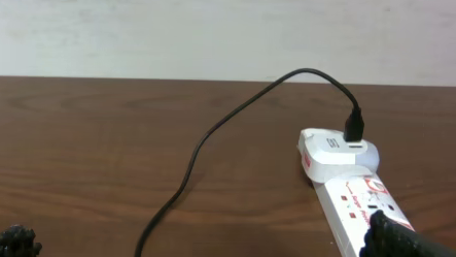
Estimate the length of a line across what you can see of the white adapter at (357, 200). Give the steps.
Real span ≈ 6.5 cm
Opposite edges: (325, 214), (385, 188)
Span in pixels = sqrt((385 - 325)^2 + (214 - 188)^2) = 65 px
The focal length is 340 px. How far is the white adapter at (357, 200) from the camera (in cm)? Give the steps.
Distance = focal length * real span / span in pixels = 340 * 6.5 / 65 = 34.0 cm
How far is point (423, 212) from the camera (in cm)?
33.4
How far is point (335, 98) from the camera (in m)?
0.555
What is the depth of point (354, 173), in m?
0.331
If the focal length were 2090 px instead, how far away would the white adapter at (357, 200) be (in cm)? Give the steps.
Distance = focal length * real span / span in pixels = 2090 * 6.5 / 65 = 209.0 cm
